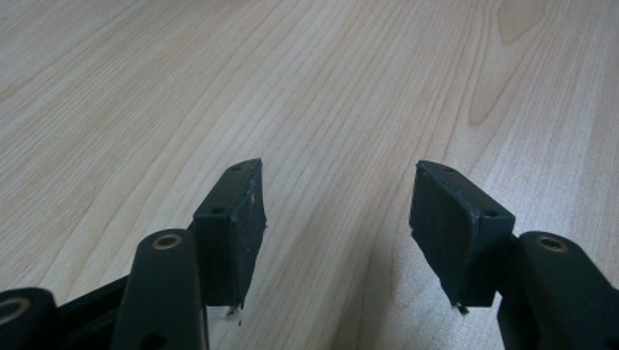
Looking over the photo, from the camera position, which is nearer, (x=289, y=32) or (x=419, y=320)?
(x=419, y=320)

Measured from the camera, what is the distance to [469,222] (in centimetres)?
7.2

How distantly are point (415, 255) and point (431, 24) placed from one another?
13.1 cm

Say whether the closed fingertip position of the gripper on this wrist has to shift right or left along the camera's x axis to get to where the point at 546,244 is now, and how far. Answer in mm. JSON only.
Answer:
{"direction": "right", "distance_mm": 42}

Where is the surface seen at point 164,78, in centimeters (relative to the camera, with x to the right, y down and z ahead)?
(-7.9, -5.3, 17.1)

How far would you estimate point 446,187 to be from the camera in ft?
0.272

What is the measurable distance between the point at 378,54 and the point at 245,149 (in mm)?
87

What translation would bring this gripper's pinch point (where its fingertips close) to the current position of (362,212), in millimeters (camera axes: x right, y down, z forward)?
(12, 8, 16)

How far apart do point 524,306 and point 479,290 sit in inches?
0.47

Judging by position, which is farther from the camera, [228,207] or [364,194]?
[364,194]

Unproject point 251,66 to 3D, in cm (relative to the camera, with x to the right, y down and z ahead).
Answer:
(-3.1, -5.9, 17.0)

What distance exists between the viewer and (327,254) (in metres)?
0.123

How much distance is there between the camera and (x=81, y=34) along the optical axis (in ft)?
0.628

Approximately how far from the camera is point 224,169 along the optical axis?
14.3cm

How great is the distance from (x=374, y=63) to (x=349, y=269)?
10.7 cm

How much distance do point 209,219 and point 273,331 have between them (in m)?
0.062

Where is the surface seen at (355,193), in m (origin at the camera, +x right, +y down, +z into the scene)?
(0.019, 0.008, 0.134)

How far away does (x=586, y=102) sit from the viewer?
14.7 centimetres

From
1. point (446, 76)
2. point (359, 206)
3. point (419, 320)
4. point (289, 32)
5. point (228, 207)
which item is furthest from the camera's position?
point (289, 32)

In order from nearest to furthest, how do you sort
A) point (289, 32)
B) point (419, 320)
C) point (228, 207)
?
point (228, 207)
point (419, 320)
point (289, 32)

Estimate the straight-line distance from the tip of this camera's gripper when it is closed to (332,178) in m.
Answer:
0.025

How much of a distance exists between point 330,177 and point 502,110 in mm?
88

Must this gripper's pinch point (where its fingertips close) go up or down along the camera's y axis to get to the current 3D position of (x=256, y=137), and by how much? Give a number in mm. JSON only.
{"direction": "up", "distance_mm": 25}

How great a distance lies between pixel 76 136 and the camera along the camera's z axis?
6.18 inches

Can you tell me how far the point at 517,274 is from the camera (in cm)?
6.7

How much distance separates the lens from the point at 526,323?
0.063 meters

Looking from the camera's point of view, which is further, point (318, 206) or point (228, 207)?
point (318, 206)
